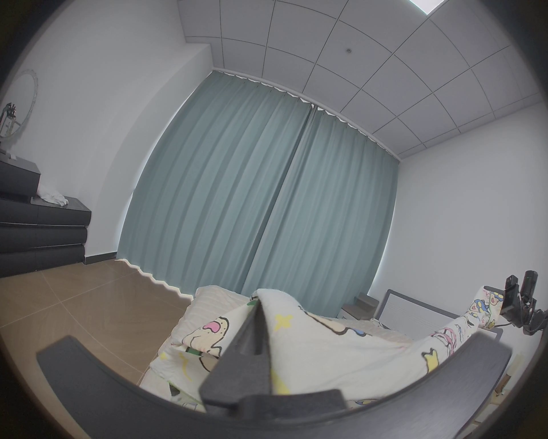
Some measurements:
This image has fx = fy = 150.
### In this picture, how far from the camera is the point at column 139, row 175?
Along the camera's viewing axis, the point at column 139, row 175 is 1.326m out.

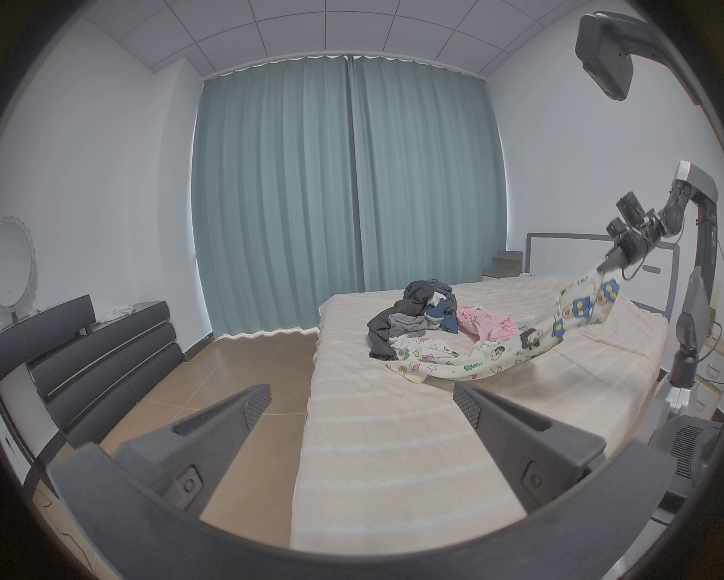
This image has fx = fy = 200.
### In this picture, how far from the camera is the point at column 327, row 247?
Along the camera's viewing axis, the point at column 327, row 247 is 1.682m out.

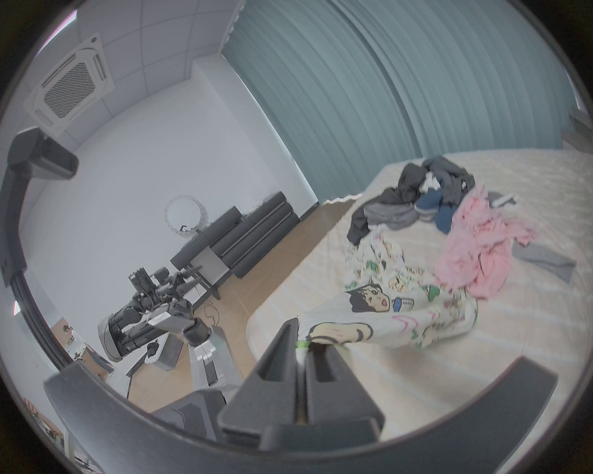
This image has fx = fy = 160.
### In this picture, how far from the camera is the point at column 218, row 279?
Along the camera's viewing axis, the point at column 218, row 279 is 2.080m out.

